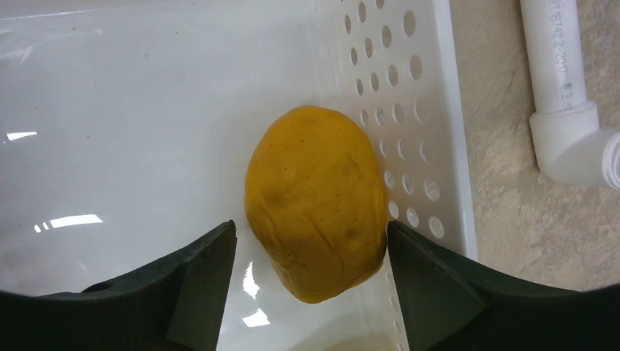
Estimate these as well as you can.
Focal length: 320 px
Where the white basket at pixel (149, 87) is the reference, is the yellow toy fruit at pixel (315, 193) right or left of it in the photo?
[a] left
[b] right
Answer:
[b]
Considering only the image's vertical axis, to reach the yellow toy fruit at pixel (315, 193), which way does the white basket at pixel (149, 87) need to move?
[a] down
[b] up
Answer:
[a]
